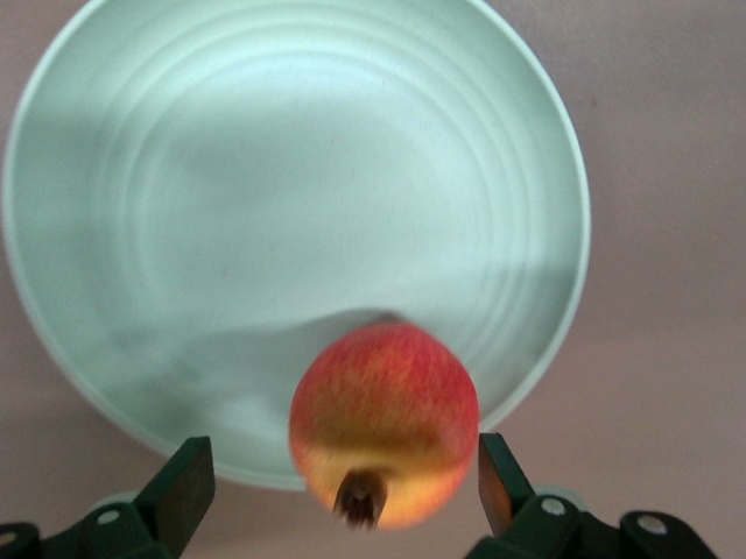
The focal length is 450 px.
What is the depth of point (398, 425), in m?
0.154
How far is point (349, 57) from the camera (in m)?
0.178
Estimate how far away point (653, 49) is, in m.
0.184
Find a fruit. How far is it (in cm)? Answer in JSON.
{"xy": [385, 419], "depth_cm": 15.4}
